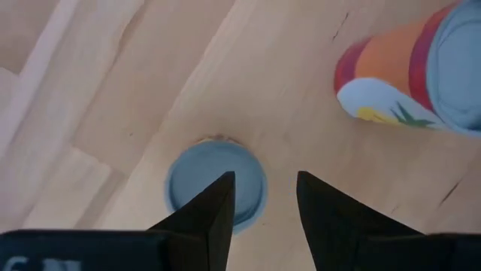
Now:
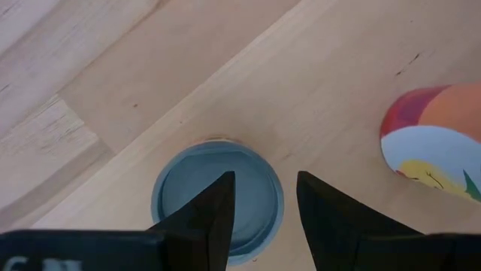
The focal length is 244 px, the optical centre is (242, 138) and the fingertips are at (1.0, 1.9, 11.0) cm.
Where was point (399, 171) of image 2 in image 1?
[358, 117]
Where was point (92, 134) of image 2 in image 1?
[106, 166]
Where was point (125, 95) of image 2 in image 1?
[120, 128]
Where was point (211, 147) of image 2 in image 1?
[200, 147]
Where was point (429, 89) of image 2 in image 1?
[359, 44]
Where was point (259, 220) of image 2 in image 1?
[251, 195]
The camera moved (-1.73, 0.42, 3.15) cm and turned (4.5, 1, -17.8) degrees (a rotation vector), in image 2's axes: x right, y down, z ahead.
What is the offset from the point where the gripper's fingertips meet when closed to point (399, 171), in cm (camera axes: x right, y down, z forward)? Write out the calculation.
Match in image 1: (358, 117)
Lens distortion: small
Without the rotation = (358, 117) rotated by (-4.5, -1, 17.8) degrees = (351, 172)
Shift in x = 351 - 399 = -48 px
Pixels from centre = 351 - 242 = 109 px
Depth = (focal length * move right - pixels from centre * move ahead) / shift = (244 * (-1.73) - 109 * 3.15) / (-48) = (-422.12 - 343.35) / (-48) = -765.47 / (-48) = 15.9 cm
Right of the camera = (x - centre x) * depth / focal length = (399 - 242) * 15.9 / 244 = 10.2 cm
Down from the camera = (y - centre y) * depth / focal length = (171 - 138) * 15.9 / 244 = 2.2 cm
From the fingertips = (right, down, depth) - fingertips = (10.2, 2.2, 15.9) - (1.0, 1.9, 11.0) = (9.2, 0.3, 4.9) cm
Between the fingers? no
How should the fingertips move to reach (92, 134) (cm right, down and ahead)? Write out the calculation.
Match in image 1: (106, 166)
Lens distortion: small
Without the rotation = (106, 166) rotated by (-4.5, -1, 17.8) degrees = (95, 141)
Shift in y = 141 - 134 = 7 px, too small to triangulate
Depth: about 13.7 cm
Right of the camera = (x - centre x) * depth / focal length = (92 - 242) * 13.7 / 244 = -8.4 cm
Down from the camera = (y - centre y) * depth / focal length = (134 - 138) * 13.7 / 244 = -0.2 cm
From the fingertips = (right, down, depth) - fingertips = (-8.4, -0.2, 13.7) - (1.0, 1.9, 11.0) = (-9.4, -2.1, 2.7) cm
Between the fingers? no
